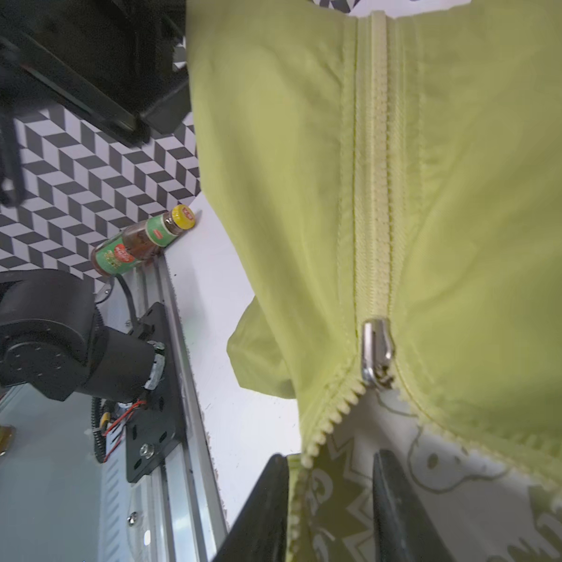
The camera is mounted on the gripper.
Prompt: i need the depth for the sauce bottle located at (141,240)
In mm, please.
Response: 470

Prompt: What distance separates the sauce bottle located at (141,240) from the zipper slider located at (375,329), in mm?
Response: 472

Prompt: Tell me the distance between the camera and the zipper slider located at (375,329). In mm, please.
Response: 95

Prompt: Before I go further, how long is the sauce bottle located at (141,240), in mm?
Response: 181

